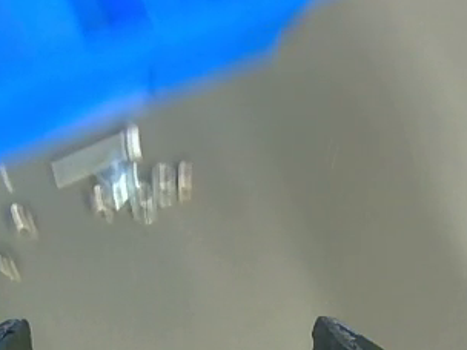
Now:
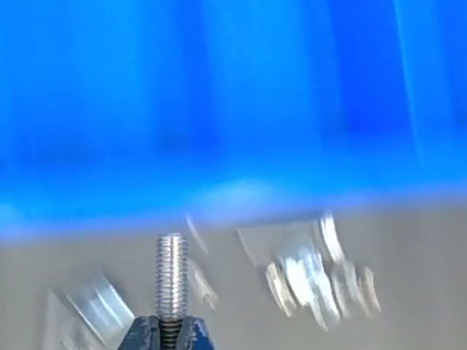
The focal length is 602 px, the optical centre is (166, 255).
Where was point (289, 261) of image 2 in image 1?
[106, 178]
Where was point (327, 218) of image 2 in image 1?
[132, 130]
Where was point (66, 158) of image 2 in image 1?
out of view
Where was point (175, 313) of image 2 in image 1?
moved
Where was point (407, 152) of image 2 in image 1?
[141, 34]
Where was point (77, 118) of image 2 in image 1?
out of view
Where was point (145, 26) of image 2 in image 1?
out of view
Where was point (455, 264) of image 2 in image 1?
[260, 134]
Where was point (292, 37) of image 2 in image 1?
out of view
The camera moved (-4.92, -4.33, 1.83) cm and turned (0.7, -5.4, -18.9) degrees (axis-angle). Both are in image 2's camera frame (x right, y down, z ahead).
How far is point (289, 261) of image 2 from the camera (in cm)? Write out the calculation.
Same point in image 1: (106, 178)
Lens distortion: small
Without the rotation = (106, 178) rotated by (-0.7, 5.4, 18.9) degrees = (189, 180)
Parallax in x = 189 - 289 = -100 px
Pixels from centre = 189 - 166 = 23 px
Depth = (focal length · move right - pixels from centre · move ahead) / parallax = (602 · (-4.92) - 23 · 1.83) / (-100) = (-2961.84 - 42.09) / (-100) = -3003.93 / (-100) = 30.0 cm
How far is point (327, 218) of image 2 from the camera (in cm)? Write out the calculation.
Same point in image 1: (132, 130)
Lens distortion: small
Without the rotation = (132, 130) rotated by (-0.7, 5.4, 18.9) degrees = (229, 142)
Parallax in x = 229 - 327 = -98 px
Pixels from centre = 229 - 166 = 63 px
Depth = (focal length · move right - pixels from centre · move ahead) / parallax = (602 · (-4.92) - 63 · 1.83) / (-98) = (-2961.84 - 115.29) / (-98) = -3077.13 / (-98) = 31.4 cm
